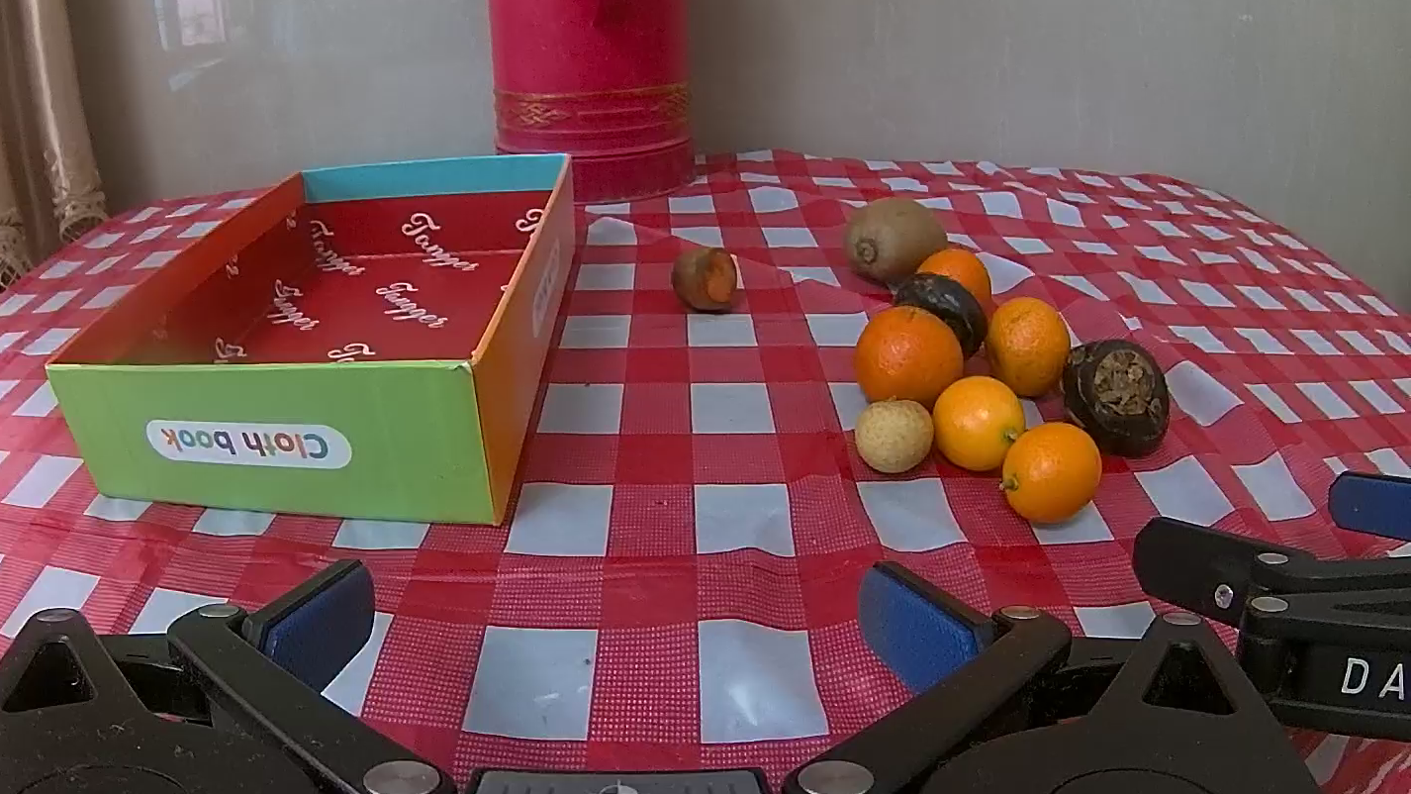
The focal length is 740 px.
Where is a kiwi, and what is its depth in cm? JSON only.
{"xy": [892, 233], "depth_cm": 34.5}
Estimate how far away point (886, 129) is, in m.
0.603
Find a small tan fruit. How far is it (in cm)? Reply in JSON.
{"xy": [892, 430], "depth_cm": 22.6}
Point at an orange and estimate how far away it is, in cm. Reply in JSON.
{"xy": [1051, 465], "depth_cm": 19.6}
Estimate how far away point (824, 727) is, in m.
0.157
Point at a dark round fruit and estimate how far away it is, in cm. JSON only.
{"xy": [1116, 394], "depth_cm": 22.2}
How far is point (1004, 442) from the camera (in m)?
0.217
